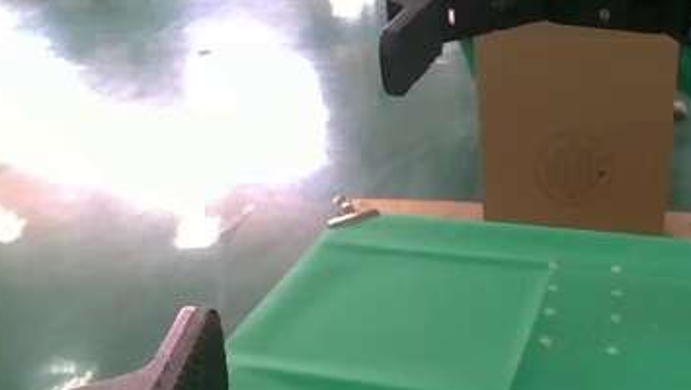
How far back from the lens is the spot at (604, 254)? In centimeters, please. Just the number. 103.7
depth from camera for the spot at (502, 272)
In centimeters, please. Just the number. 101.4
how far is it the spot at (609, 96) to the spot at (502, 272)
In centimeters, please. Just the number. 74.3
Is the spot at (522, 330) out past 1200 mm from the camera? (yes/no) no
